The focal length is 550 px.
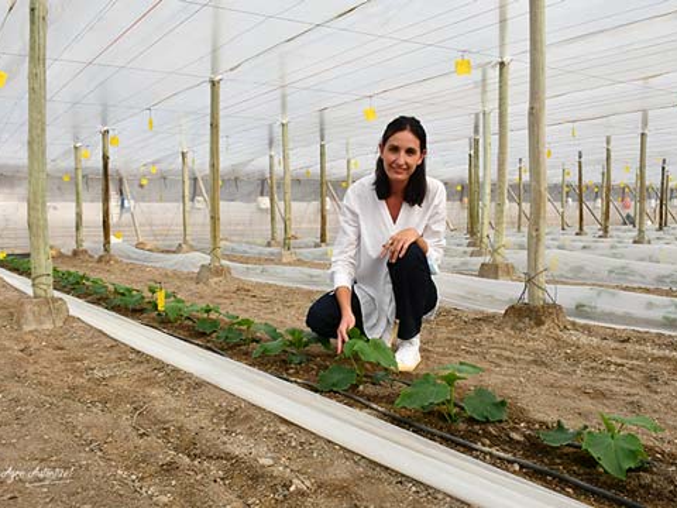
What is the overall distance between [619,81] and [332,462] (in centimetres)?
654

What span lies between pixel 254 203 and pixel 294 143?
6.01 m

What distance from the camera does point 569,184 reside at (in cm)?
2284

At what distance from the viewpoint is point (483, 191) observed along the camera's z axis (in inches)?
290

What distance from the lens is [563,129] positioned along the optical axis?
33.6 ft

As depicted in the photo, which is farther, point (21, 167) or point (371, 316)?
point (21, 167)

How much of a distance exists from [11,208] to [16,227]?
0.52 meters

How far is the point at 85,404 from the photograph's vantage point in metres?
2.06

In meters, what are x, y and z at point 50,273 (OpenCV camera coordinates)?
(-1.89, 0.12, 3.67)

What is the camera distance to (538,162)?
11.0 feet

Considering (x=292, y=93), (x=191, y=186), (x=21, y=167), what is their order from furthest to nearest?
(x=191, y=186)
(x=21, y=167)
(x=292, y=93)

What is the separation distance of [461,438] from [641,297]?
8.46 feet

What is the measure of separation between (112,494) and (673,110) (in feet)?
31.8

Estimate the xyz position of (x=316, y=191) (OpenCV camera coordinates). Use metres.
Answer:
(-0.72, -2.07, 18.24)

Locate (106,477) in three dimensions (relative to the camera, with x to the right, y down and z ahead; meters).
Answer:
(-0.60, 0.58, 1.44)

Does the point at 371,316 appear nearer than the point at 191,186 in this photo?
Yes

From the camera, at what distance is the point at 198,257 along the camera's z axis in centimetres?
873

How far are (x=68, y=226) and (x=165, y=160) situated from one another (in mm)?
3654

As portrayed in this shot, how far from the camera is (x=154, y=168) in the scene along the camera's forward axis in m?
13.3

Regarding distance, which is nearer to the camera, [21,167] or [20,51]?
[20,51]

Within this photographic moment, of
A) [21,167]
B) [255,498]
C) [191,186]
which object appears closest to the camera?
[255,498]

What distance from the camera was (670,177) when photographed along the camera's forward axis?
68.6ft

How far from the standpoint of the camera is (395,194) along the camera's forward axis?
7.44 feet
